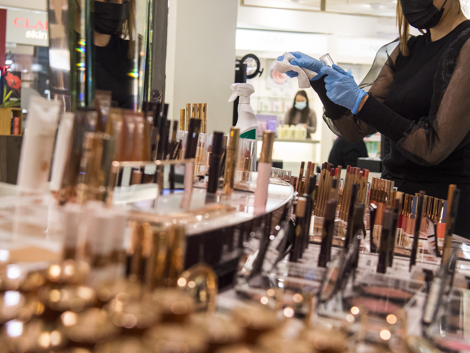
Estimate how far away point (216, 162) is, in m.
1.348
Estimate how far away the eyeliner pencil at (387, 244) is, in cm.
112.3
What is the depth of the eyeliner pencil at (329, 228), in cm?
112.9
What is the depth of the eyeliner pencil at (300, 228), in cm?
117.9
